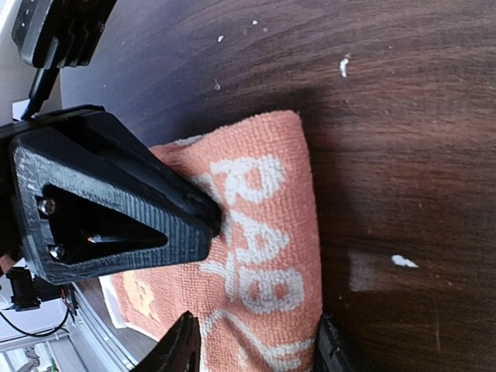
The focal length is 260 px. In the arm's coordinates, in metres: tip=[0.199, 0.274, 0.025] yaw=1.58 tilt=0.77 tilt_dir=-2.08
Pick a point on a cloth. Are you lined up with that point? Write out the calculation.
Cloth: pixel (253, 296)
Where the gripper would land, going straight down: (256, 325)
Error right in the picture ≈ 0.002 m
Error up in the picture ≈ 0.015 m
Picture right, in the arm's axes = (cos(yaw), sin(yaw)) = (cos(1.58), sin(1.58)) = (-0.009, 1.000)
Picture up, in the arm's axes = (-sin(yaw), cos(yaw)) = (-1.000, -0.009)
Move = error right × picture right + error up × picture up = 0.002 × (-0.009, 1.000) + 0.015 × (-1.000, -0.009) = (-0.015, 0.002) m
Goal = tip + move = (0.199, 0.274) + (-0.015, 0.002) = (0.184, 0.276) m
Length of the move = √((-0.015)² + 0.002²) = 0.015 m
Lined up (within 0.02 m)? 0.015 < 0.02, so yes
